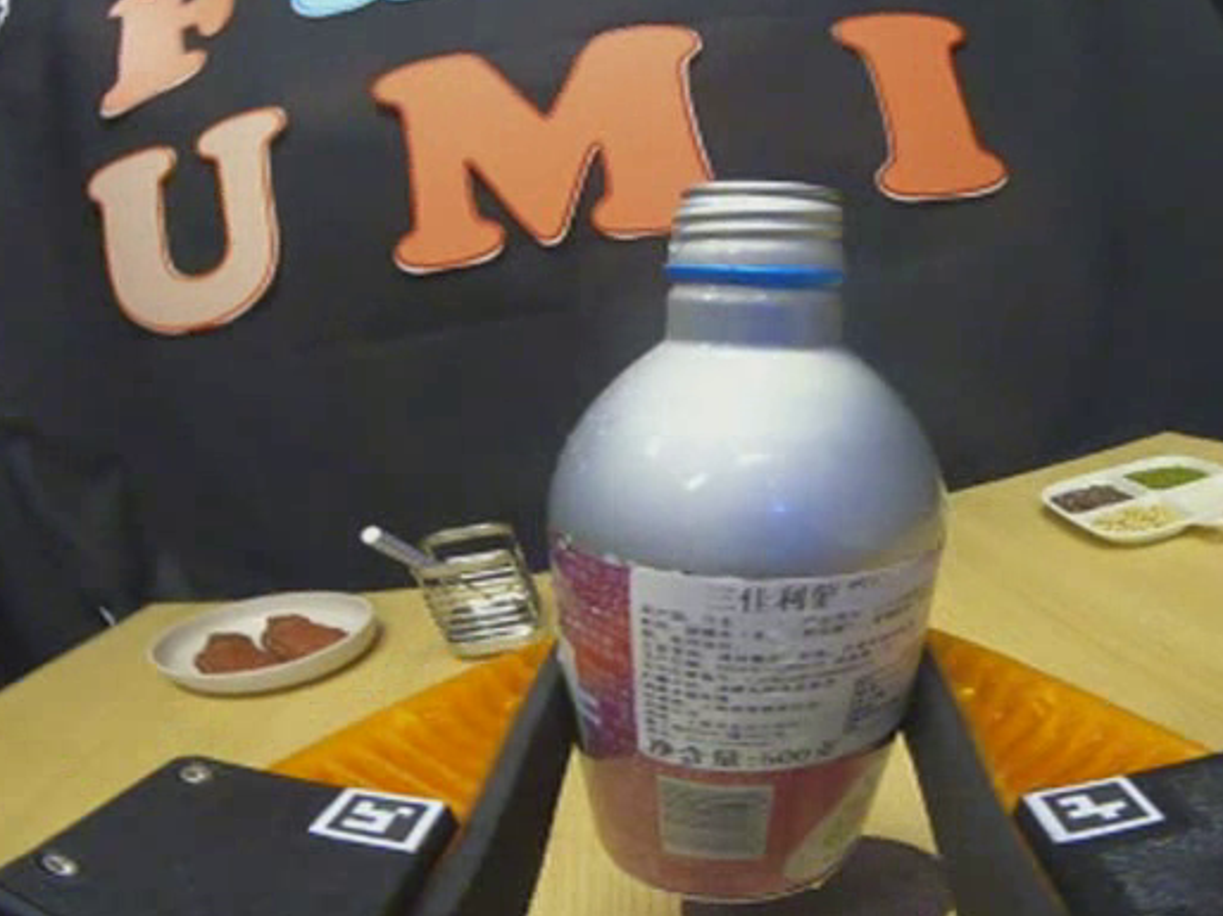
If this photo were rotated 360 degrees, which side would the orange ribbed coaster located at <1071, 722> be on, right or left? right
With the camera held level facing south, which way from centre lies the small white plate located at <265, 643>, east or west? east
If an object at the centre and the white divided dish located at <1155, 498> were listed from right to left, would the white divided dish located at <1155, 498> be listed before or after the centre object? before
